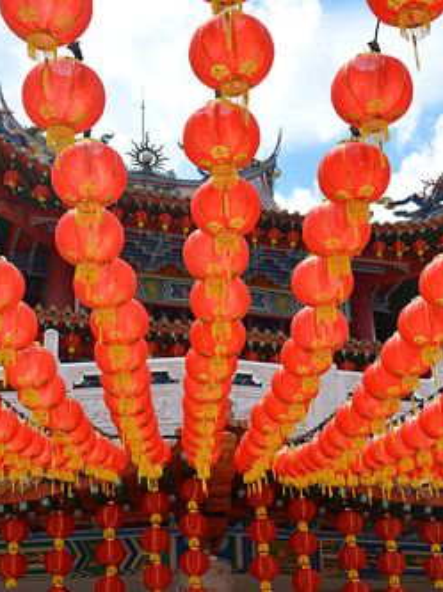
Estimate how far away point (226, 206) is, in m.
4.668
